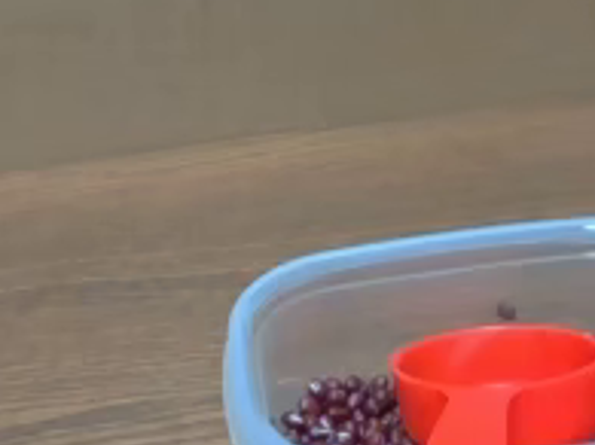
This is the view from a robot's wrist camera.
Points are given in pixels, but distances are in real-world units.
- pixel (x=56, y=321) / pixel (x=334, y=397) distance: 0.168 metres
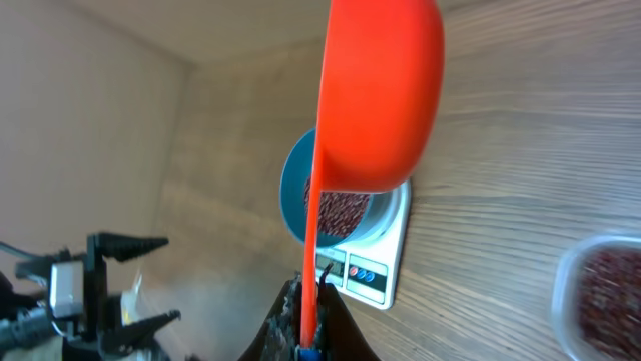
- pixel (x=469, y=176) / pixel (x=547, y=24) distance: 0.197 metres
